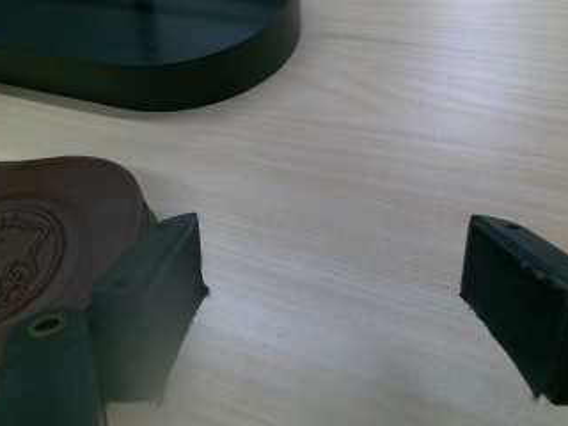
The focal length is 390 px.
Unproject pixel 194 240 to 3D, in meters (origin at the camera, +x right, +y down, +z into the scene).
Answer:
(-0.022, 0.007, 0.096)

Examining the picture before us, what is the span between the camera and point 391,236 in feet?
0.528

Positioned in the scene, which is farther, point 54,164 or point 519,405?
point 54,164

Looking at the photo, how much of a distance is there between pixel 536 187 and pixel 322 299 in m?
0.111

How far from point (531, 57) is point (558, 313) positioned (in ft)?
0.691

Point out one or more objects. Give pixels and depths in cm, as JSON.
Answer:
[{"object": "brown pouch", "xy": [9, 247], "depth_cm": 13.7}]

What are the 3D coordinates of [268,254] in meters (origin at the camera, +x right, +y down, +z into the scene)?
(-0.006, 0.017, 0.160)

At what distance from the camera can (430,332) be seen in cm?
13.9

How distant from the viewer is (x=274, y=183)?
180mm

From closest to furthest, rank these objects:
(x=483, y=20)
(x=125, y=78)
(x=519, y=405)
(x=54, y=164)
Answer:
1. (x=519, y=405)
2. (x=54, y=164)
3. (x=125, y=78)
4. (x=483, y=20)

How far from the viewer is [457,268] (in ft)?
0.497

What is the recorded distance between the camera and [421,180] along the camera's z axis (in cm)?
17.6

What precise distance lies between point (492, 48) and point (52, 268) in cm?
25.0

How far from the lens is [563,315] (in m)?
0.064

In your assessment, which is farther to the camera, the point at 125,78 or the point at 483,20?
the point at 483,20

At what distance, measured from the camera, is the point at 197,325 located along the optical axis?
14.6 centimetres

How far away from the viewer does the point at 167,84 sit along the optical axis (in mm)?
195

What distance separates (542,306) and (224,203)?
5.19 inches
